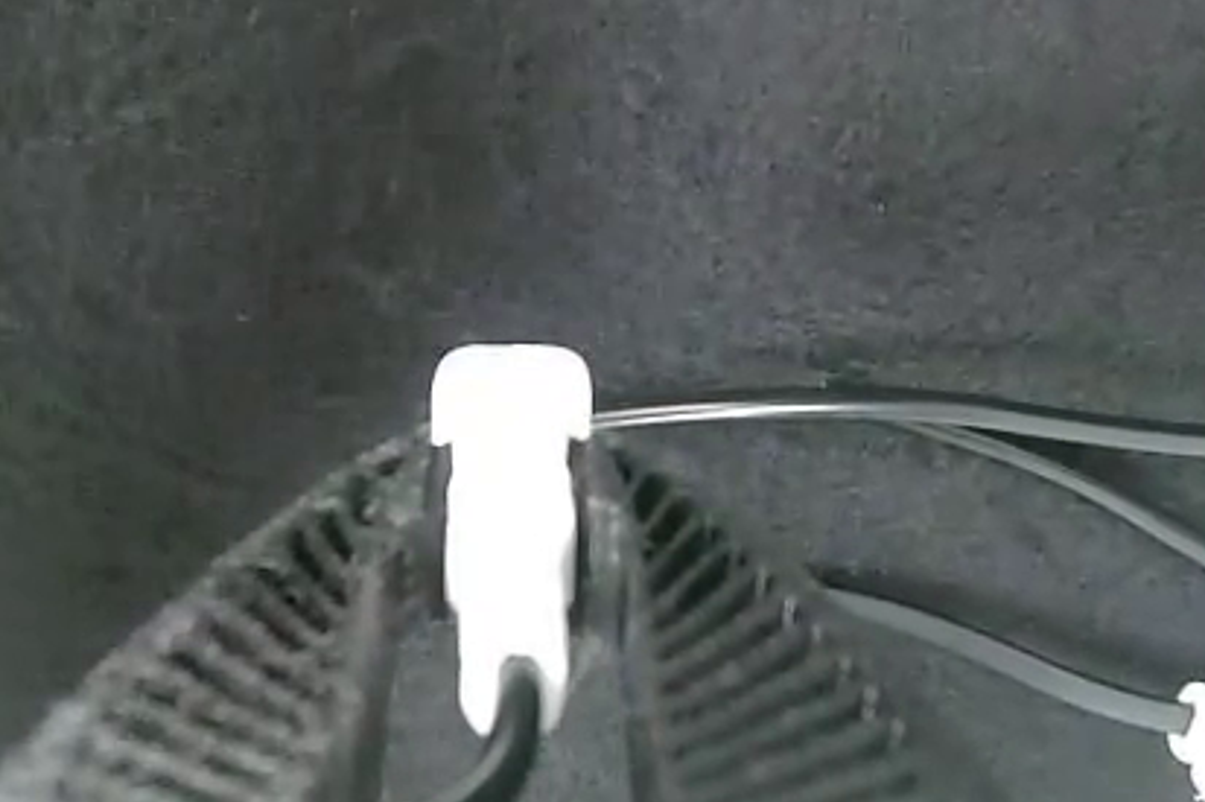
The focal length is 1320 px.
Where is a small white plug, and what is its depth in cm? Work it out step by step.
Location: (514, 406)
Opposite edges: (512, 345), (512, 660)
Size in the image = 660 − 345 = 315 px
True size ≈ 3.1 cm
Depth = focal length × true size / size in the image = 1320 × 3.1 / 315 = 13.0 cm
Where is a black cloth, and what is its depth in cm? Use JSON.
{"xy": [999, 7], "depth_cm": 18.1}
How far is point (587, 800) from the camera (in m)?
0.213
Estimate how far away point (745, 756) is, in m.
0.089
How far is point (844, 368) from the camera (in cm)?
19.4
